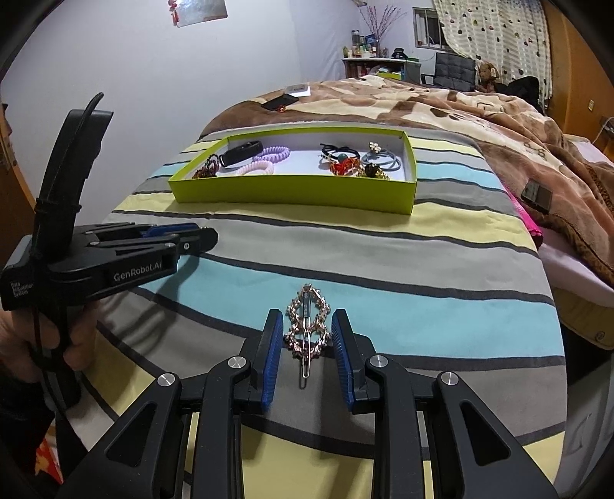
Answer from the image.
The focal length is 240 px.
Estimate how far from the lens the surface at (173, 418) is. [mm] 52 mm.
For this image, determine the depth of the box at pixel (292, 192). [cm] It's 21.2 cm away.
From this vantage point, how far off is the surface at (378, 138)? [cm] It's 27.9 cm away.
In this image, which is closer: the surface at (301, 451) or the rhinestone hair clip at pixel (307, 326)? That would be the surface at (301, 451).
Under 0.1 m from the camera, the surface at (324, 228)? nope
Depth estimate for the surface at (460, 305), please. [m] Maybe 0.127 m.
